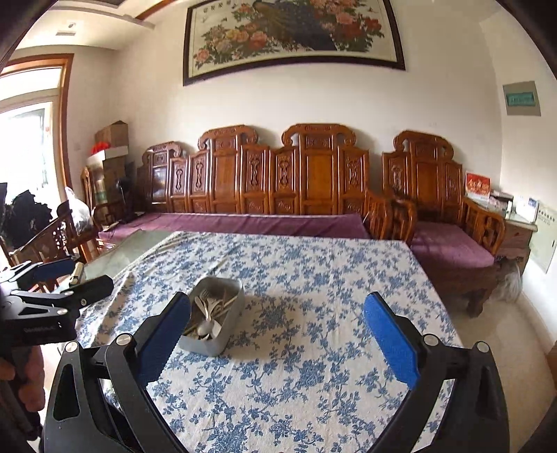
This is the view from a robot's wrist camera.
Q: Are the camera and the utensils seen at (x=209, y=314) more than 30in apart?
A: No
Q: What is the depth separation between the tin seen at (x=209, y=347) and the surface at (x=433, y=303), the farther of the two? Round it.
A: The offset in depth of the surface at (x=433, y=303) relative to the tin seen at (x=209, y=347) is 4in.
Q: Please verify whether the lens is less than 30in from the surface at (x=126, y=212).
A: No
